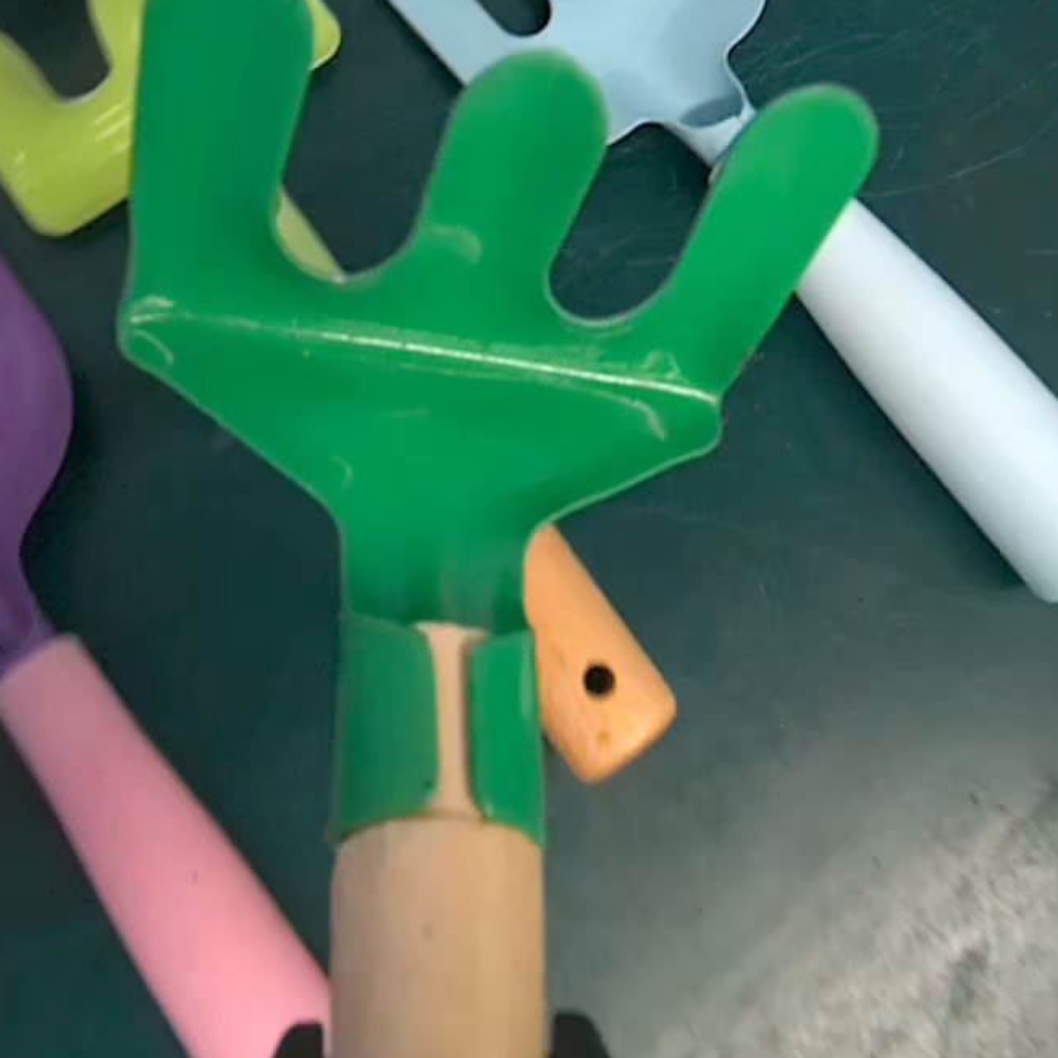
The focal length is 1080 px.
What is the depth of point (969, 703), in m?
0.210
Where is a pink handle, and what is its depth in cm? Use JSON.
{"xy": [236, 981], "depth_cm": 17.8}
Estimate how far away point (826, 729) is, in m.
0.208
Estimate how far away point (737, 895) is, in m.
0.203
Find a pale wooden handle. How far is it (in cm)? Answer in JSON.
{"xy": [441, 1021], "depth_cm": 7.8}
